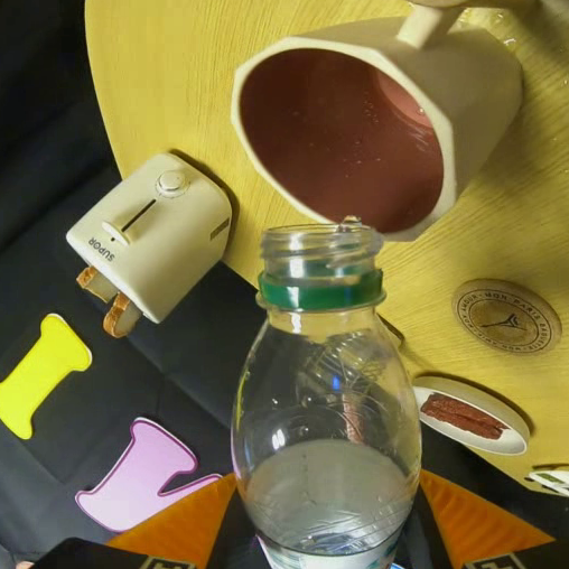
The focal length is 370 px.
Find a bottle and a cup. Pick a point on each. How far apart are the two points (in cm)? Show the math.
Bottle: at (323, 420), depth: about 8.9 cm
Cup: at (378, 98), depth: about 14.4 cm
Difference across the image: about 15.7 cm
Depth difference = 14.4 - 8.9 = 5.5 cm
Distance = sqrt(difference across the image^2 + depth difference^2) = sqrt(15.7^2 + 5.5^2) = 16.6 cm
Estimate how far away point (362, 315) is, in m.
0.091
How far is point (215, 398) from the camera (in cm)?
63.4
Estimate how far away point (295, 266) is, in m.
0.082
